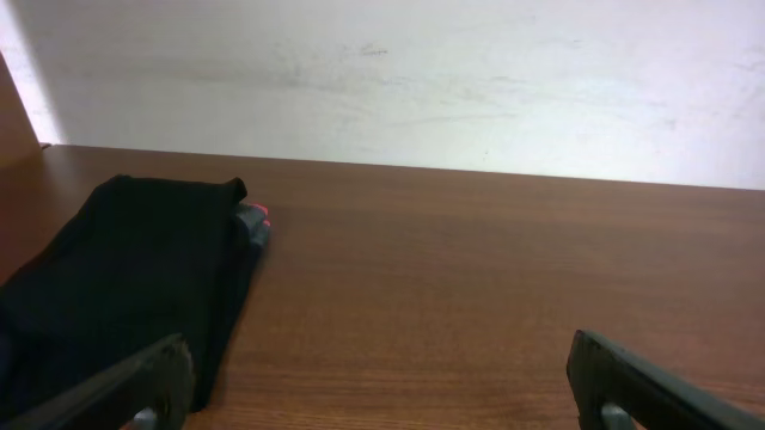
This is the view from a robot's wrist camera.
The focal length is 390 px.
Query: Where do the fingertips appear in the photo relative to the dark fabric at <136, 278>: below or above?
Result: below
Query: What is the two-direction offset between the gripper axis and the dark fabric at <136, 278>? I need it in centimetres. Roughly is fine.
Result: 20 centimeters to the left, 12 centimeters down
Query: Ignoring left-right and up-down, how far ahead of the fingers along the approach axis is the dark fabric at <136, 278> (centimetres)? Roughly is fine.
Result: 19 centimeters
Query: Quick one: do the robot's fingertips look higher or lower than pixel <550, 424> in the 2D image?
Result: higher
